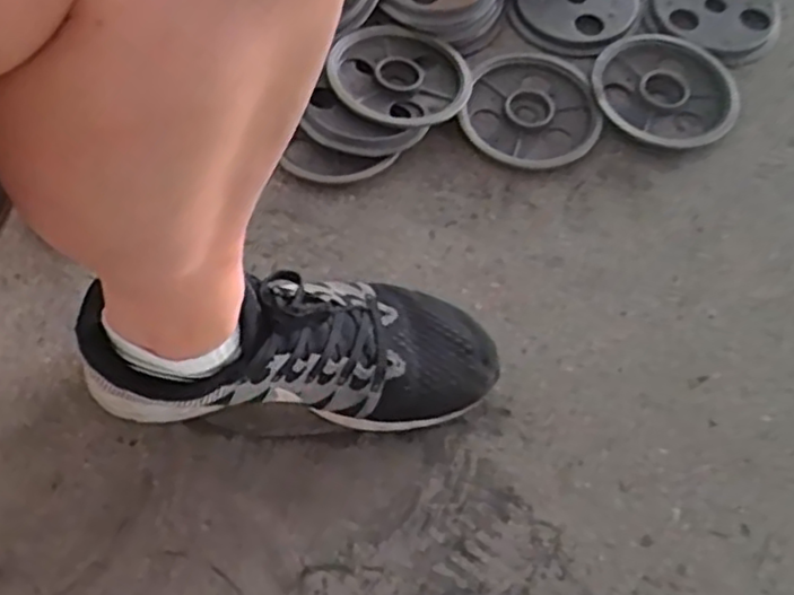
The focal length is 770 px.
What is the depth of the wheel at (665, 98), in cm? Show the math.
Endpoints: (592, 91), (739, 92)
Real size ≈ 12.9 cm
Size in the image = √((739 − 592)² + (92 − 91)²) = 147 px
Distance = focal length × real size ÷ size in the image = 770 × 12.9 ÷ 147 = 67.6 cm
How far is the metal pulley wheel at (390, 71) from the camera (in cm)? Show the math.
Endpoints: (326, 74), (471, 74)
Real size ≈ 12.7 cm
Size in the image = 471 − 326 = 145 px
Distance = focal length × real size ÷ size in the image = 770 × 12.7 ÷ 145 = 67.4 cm
